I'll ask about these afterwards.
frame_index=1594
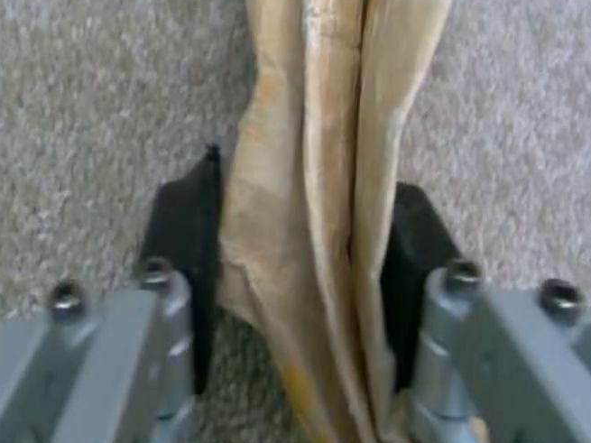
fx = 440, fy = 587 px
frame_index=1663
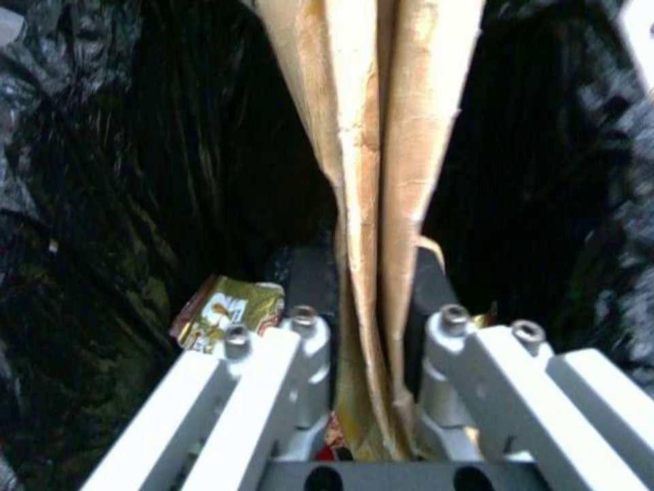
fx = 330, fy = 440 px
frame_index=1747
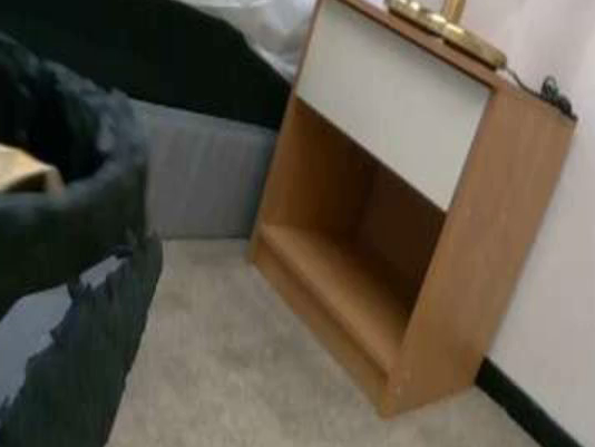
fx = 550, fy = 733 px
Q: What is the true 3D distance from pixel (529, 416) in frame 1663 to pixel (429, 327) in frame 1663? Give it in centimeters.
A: ~3.0cm
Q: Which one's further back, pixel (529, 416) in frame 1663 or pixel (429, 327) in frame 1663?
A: pixel (429, 327) in frame 1663
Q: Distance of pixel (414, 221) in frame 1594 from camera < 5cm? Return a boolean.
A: false
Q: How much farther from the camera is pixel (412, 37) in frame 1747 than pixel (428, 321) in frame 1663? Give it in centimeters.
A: 75.1cm
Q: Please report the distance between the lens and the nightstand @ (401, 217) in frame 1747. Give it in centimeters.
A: ~121.3cm
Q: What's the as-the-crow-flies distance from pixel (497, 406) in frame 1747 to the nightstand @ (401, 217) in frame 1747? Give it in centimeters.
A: ~37.0cm
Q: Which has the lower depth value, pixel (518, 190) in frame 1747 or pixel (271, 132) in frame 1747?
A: pixel (518, 190) in frame 1747
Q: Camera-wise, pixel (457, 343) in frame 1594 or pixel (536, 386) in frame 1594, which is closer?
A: pixel (536, 386) in frame 1594
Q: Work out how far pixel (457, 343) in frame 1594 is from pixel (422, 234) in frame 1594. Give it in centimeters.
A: ~1.9cm
